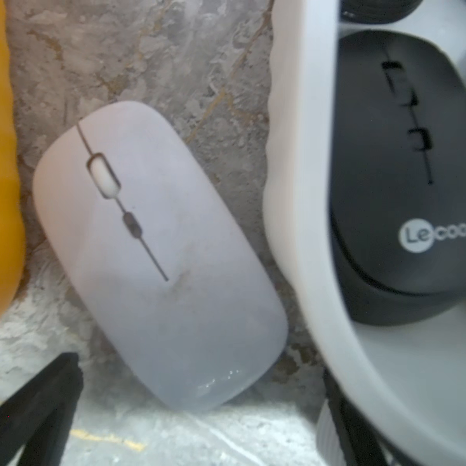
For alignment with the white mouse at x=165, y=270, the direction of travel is left.
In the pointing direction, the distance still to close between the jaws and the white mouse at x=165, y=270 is 0.021 meters.
